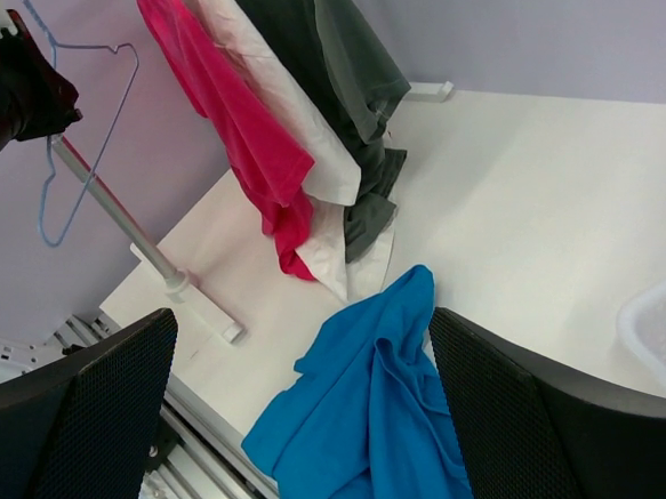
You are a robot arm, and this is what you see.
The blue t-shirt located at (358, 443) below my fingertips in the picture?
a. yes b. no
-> a.
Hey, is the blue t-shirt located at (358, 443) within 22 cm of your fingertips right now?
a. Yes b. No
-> b.
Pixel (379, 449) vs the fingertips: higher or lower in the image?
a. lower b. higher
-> a.
